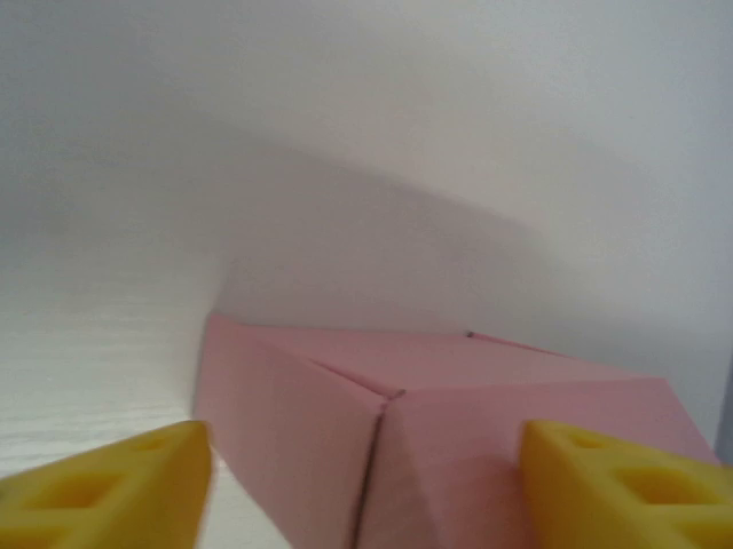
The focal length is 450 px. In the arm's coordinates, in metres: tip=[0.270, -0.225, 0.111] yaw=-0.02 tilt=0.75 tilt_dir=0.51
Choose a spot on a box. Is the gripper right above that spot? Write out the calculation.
Box: at (458, 424)
Where the gripper would land: (371, 440)
Error right in the image ≈ 0.016 m
Error up in the image ≈ 0.001 m
Image right, in the arm's axes = (cos(yaw), sin(yaw)) = (cos(-0.02), sin(-0.02)) = (1.000, -0.020)
Image up, in the arm's axes = (-sin(yaw), cos(yaw)) = (0.020, 1.000)
Move = error right · image right + error up · image up = 0.016 · (1.000, -0.020) + 0.001 · (0.020, 1.000) = (0.016, 0.001) m
Target = tip + move = (0.270, -0.225) + (0.016, 0.001) = (0.286, -0.224) m
Length of the move = √(0.016² + 0.001²) = 0.016 m
Lined up (within 0.02 m)? 0.016 < 0.02, so yes
